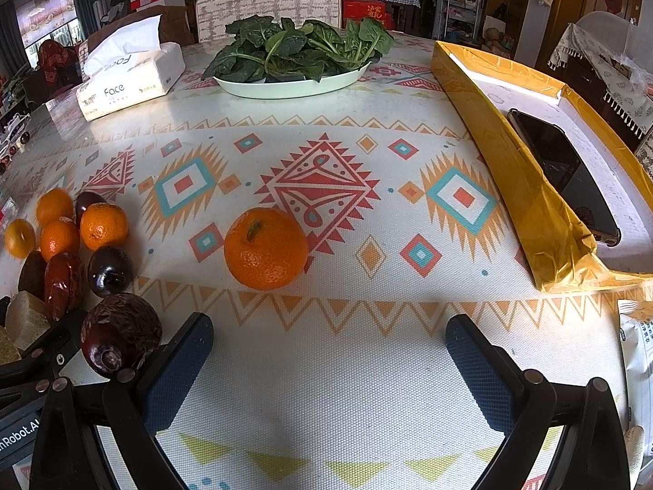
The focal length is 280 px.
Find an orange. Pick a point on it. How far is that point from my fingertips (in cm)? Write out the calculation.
Where the fingertips would meet: at (331, 312), depth ≈ 12.9 cm
Orange: at (264, 244), depth ≈ 10.4 cm
Ahead = object depth − fingertip depth = 10.4 − 12.9 = -2.5 cm
Right of the fingertips ≈ -2.6 cm
Down from the fingertips ≈ -3.3 cm
Straight-line distance = √(ahead² + right² + down²) = √((-2.5)² + (-2.6)² + (-3.3)²) = 4.9 cm
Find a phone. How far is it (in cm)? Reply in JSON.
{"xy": [561, 165], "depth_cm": 17.1}
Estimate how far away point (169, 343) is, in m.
0.080
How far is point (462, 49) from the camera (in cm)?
26.0
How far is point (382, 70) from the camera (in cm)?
28.3
